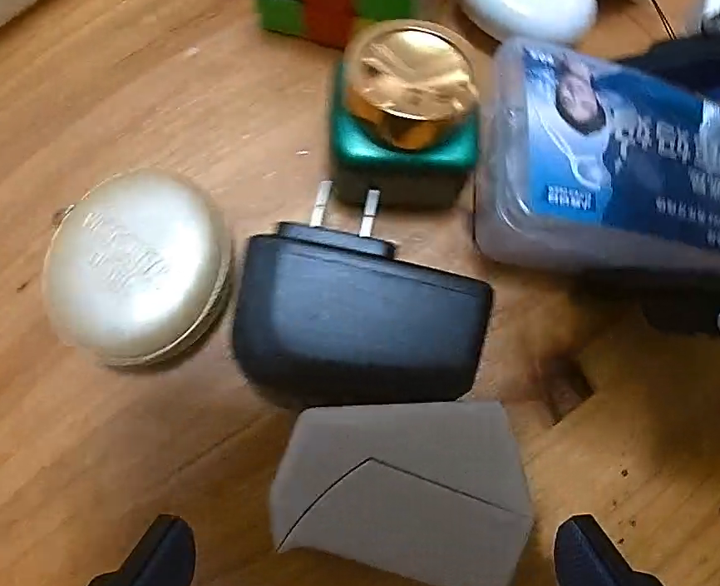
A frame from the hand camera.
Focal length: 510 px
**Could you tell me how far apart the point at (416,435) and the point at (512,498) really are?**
0.8 in

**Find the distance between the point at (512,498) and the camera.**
3.2 in

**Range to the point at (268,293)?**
3.7 in

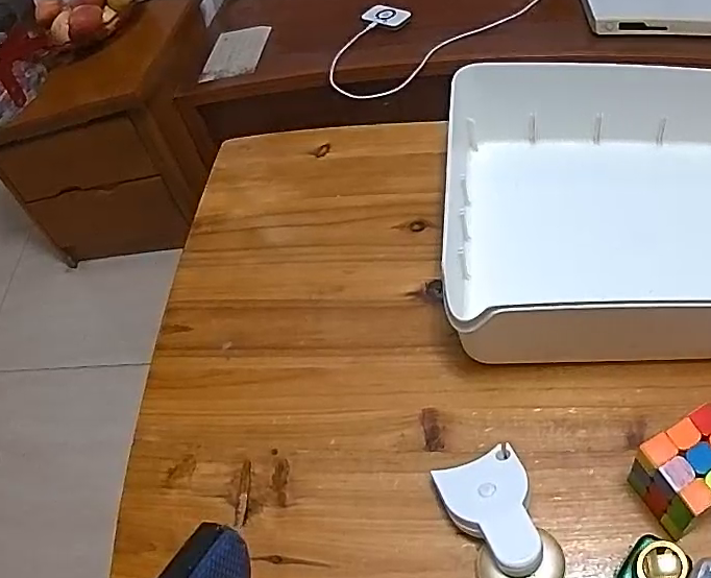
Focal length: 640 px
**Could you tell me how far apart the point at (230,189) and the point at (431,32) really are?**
28.3 in

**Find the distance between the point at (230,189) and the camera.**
22.3 in

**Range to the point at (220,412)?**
17.3 in

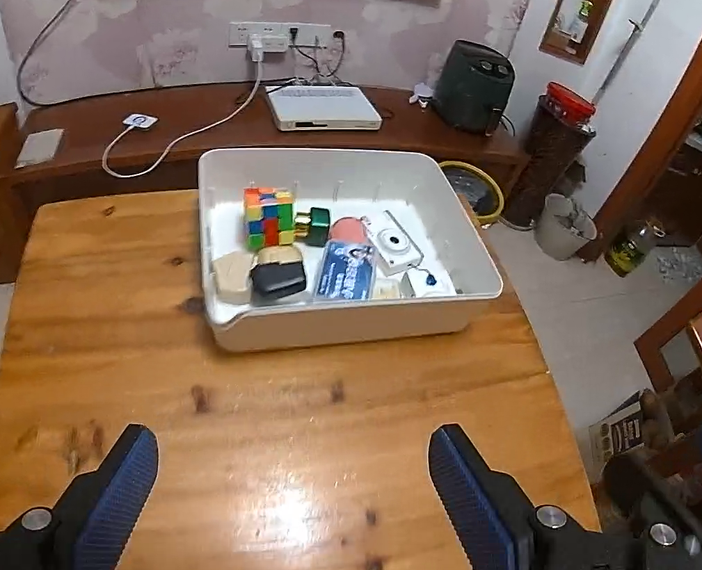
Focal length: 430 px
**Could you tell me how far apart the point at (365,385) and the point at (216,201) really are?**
11.3 in

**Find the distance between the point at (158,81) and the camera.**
45.8 in

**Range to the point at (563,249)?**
61.3 in

